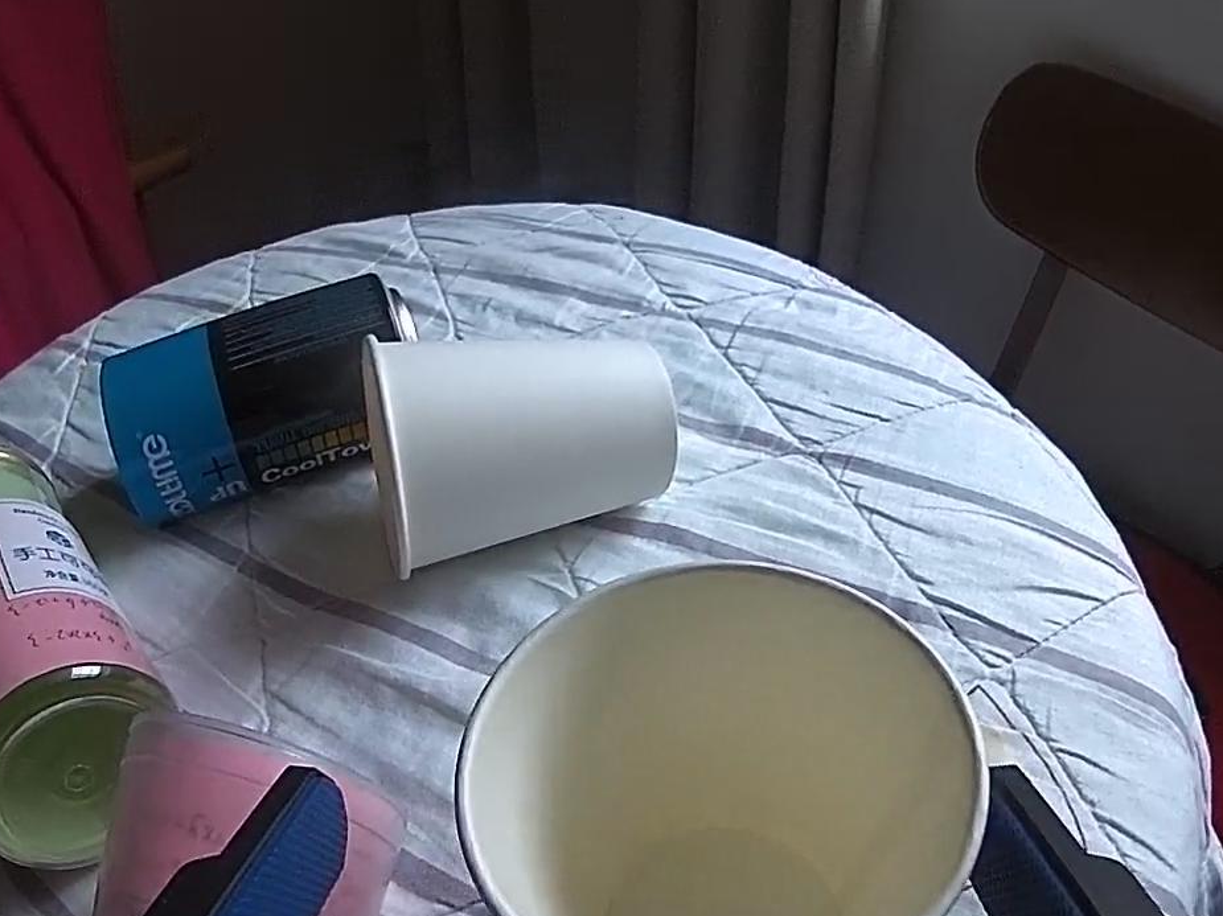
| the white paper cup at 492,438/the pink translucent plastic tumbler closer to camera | pink translucent plastic tumbler |
